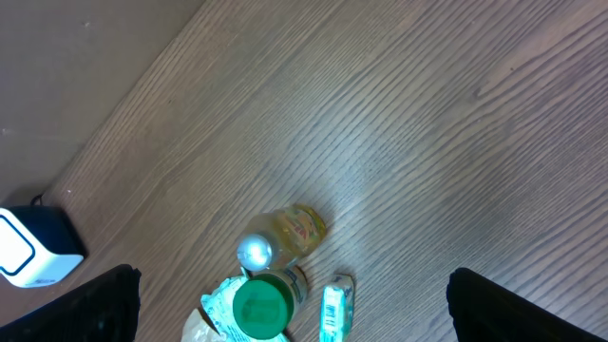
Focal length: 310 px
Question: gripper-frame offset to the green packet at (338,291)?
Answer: right by 4.1 centimetres / down by 19.5 centimetres / forward by 18.5 centimetres

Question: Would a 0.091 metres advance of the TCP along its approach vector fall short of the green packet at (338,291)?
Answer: yes

